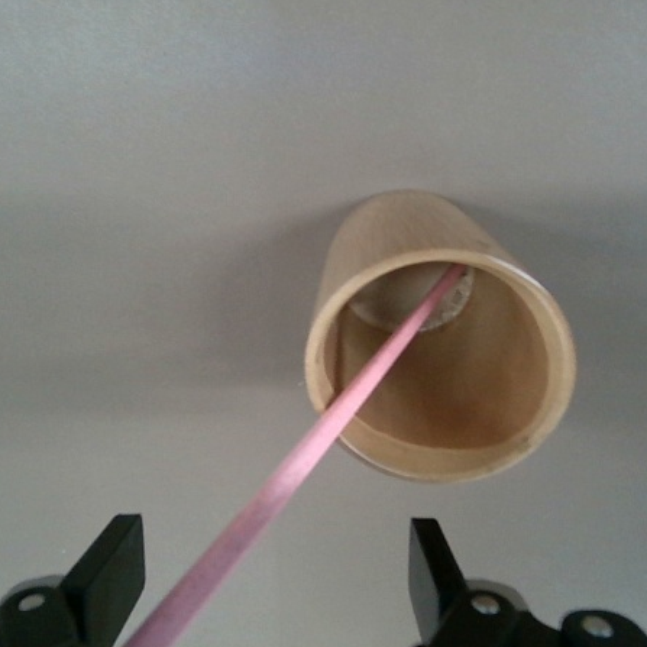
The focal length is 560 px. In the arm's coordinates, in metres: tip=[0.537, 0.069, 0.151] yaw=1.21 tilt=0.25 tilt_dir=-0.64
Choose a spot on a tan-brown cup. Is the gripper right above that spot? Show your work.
Tan-brown cup: pixel (445, 348)
Spot straight below the gripper: (313, 346)
Gap right in the image ~ 0.065 m
Gap up in the image ~ 0.015 m
Image right, in the arm's axes = (cos(yaw), sin(yaw)) = (cos(1.21), sin(1.21)) = (0.353, 0.936)
Image up, in the arm's axes = (-sin(yaw), cos(yaw)) = (-0.936, 0.353)
Move = gap right * image right + gap up * image up = 0.065 * (0.353, 0.936) + 0.015 * (-0.936, 0.353) = (0.009, 0.066) m
New position = tip + move = (0.537, 0.069) + (0.009, 0.066) = (0.546, 0.135) m
Distance to move = sqrt(0.009**2 + 0.066**2) = 0.067 m
Lined up (within 0.02 m)? 0.067 >= 0.02, so no
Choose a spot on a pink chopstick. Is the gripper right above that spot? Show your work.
Pink chopstick: pixel (287, 469)
Spot straight below the gripper: (313, 346)
Gap right in the image ~ 0.003 m
Gap up in the image ~ 0.024 m, ignoring height (the point only appears below the landing spot because of the viewpoint)
Image right, in the arm's axes = (cos(yaw), sin(yaw)) = (cos(1.21), sin(1.21)) = (0.353, 0.936)
Image up, in the arm's axes = (-sin(yaw), cos(yaw)) = (-0.936, 0.353)
Move = gap right * image right + gap up * image up = 0.003 * (0.353, 0.936) + 0.024 * (-0.936, 0.353) = (-0.021, 0.011) m
New position = tip + move = (0.537, 0.069) + (-0.021, 0.011) = (0.516, 0.080) m
Distance to move = sqrt((-0.021)**2 + 0.011**2) = 0.024 m
Lined up (within 0.02 m)? 0.024 >= 0.02, so no
